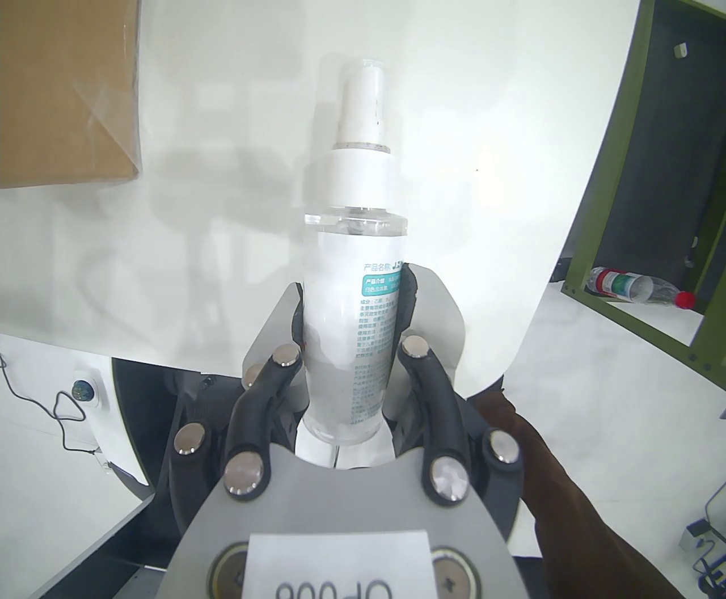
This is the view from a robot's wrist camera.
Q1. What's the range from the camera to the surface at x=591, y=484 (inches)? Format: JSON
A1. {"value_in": 40.6}

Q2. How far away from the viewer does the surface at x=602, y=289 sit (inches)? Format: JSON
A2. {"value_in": 24.5}

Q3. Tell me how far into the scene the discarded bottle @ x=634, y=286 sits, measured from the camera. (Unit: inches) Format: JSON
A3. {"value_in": 22.1}

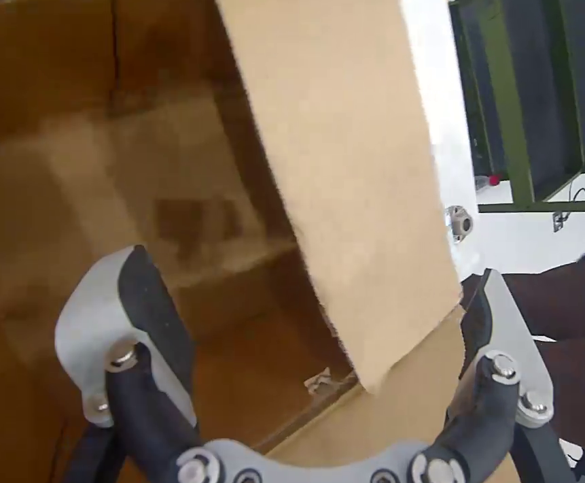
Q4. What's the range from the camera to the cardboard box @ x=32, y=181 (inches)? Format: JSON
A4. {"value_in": 9.9}

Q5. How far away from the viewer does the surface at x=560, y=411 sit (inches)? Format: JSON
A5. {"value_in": 21.5}

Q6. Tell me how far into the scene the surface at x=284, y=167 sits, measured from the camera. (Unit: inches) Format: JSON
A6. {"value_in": 6.4}

